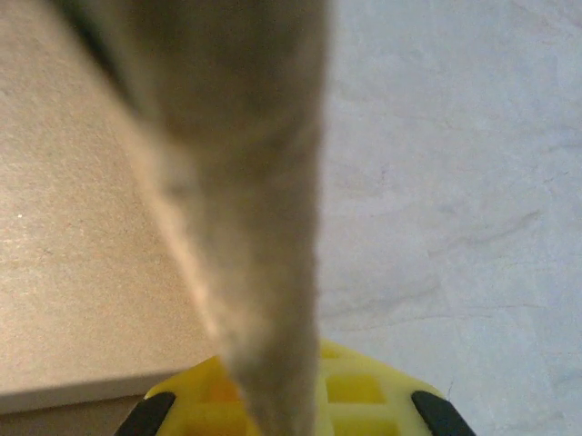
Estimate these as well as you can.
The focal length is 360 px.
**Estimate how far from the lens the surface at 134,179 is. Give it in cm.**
Roughly 19.7 centimeters.

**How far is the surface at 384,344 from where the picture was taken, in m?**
Roughly 0.241 meters.

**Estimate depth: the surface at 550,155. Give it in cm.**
Roughly 26.5 centimeters.

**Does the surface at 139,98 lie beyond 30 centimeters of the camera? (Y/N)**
N.

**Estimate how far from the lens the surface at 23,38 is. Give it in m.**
Roughly 0.188 meters.

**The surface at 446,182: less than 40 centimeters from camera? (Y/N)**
Y.

